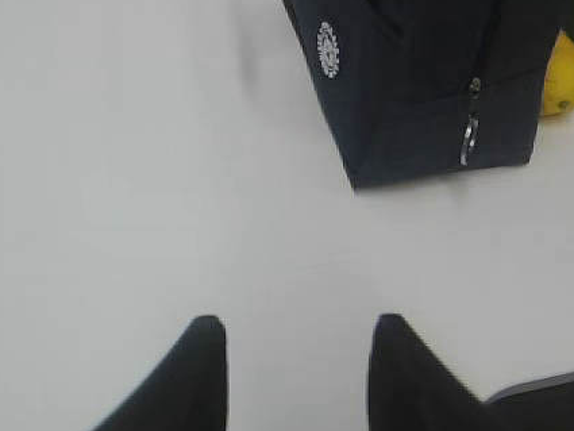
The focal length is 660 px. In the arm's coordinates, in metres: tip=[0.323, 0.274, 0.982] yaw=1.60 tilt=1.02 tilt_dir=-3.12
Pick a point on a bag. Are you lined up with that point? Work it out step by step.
Bag: pixel (434, 20)
Going straight down, the gripper lands: below the image
Gap right in the image ≈ 0.072 m
Gap up in the image ≈ 0.228 m
Image right, in the arm's axes = (cos(yaw), sin(yaw)) = (cos(1.60), sin(1.60)) = (-0.029, 1.000)
Image up, in the arm's axes = (-sin(yaw), cos(yaw)) = (-1.000, -0.029)
Move = gap right × image right + gap up × image up = 0.072 × (-0.029, 1.000) + 0.228 × (-1.000, -0.029) = (-0.230, 0.065) m
Target = tip + move = (0.323, 0.274) + (-0.230, 0.065) = (0.093, 0.339) m
Length of the move = √((-0.230)² + 0.065²) = 0.239 m
Lined up (within 0.02 m)? 0.239 ≥ 0.02, so no
